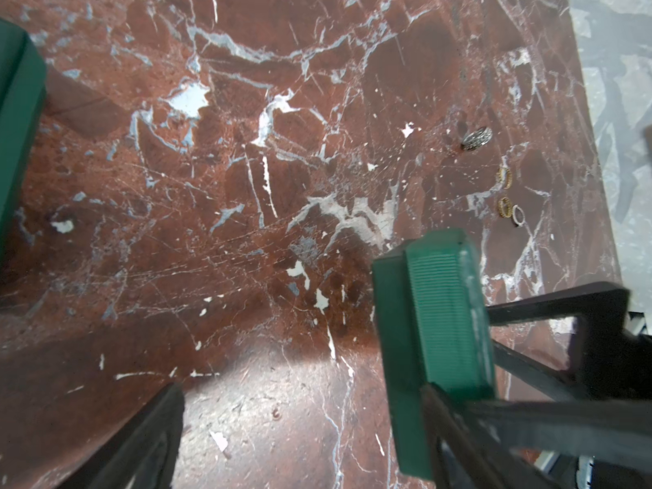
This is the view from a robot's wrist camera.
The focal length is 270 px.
Where along the depth axis is the spot at pixel (318, 408), counting from the camera? [meters]
~0.161 m
Does the spot at pixel (216, 247) fall at a range of less than 0.3 m from the camera? (yes/no)
yes
Depth estimate for the marble table at (210, 211), please. [meters]
~0.135 m
Find the real distance, not the image one, between the spot at pixel (318, 408) and the marble table at (210, 211). [meters]
~0.121 m
